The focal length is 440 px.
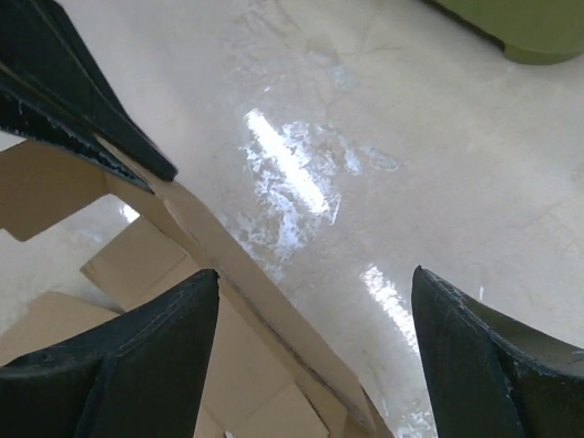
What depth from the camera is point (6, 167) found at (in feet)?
0.556

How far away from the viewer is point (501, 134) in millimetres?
310

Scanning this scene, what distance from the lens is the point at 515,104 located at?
0.314 meters

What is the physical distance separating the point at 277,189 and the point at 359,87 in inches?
4.01

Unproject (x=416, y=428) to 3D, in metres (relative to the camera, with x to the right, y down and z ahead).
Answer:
(0.080, 0.135, 0.271)

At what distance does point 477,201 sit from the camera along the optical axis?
301mm

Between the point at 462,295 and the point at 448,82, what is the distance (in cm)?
25.6

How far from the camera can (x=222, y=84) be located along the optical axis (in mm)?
351

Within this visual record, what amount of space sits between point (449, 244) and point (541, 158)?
0.093m

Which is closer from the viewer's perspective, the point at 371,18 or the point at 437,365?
the point at 437,365

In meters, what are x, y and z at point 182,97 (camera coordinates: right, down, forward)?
(-0.087, -0.096, 0.353)

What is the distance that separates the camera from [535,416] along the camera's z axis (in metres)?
0.062

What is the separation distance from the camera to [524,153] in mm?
305

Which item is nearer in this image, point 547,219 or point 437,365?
point 437,365

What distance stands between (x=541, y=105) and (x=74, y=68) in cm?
31.0

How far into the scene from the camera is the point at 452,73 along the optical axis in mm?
327

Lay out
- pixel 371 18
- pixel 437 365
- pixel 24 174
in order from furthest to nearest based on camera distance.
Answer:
pixel 371 18 → pixel 24 174 → pixel 437 365

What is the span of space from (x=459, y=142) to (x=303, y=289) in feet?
0.512

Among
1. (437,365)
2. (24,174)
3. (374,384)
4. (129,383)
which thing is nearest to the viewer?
(129,383)

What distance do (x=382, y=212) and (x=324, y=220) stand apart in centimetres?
4.2

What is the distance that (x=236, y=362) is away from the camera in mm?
296

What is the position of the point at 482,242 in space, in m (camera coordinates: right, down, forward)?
(0.132, 0.017, 0.294)

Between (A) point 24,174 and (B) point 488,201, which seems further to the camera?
(B) point 488,201
